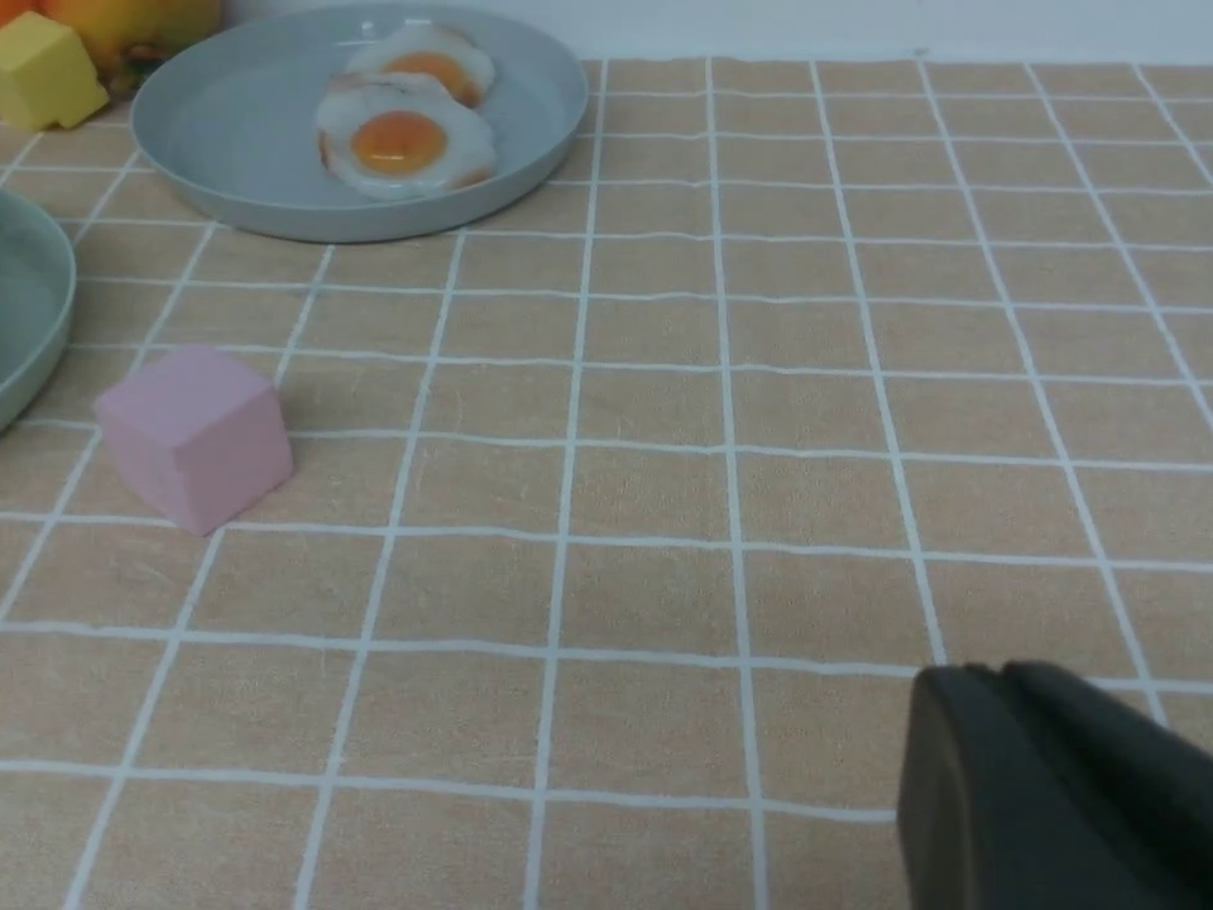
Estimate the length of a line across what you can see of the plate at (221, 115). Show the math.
Physical size ~ 18.1 cm
Edges: (132, 123), (579, 123)
Size in pixels = 579 - 132 = 447 px
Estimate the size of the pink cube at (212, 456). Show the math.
Physical size ~ 4.8 cm
Edges: (153, 362), (245, 507)
Size in pixels = sqrt((245 - 153)**2 + (507 - 362)**2) = 172 px
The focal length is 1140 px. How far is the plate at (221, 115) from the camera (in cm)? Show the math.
Depth = focal length * physical size / size in pixels = 1140 * 18.1 / 447 = 46.2 cm
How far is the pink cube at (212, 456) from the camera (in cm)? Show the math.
Depth = focal length * physical size / size in pixels = 1140 * 4.8 / 172 = 31.8 cm
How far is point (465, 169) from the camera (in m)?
0.454
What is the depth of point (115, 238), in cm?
43.5
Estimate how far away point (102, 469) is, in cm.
34.1
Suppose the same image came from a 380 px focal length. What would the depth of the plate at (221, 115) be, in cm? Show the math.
Depth = focal length * physical size / size in pixels = 380 * 18.1 / 447 = 15.4 cm
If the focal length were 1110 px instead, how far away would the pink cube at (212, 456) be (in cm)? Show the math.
Depth = focal length * physical size / size in pixels = 1110 * 4.8 / 172 = 31.0 cm
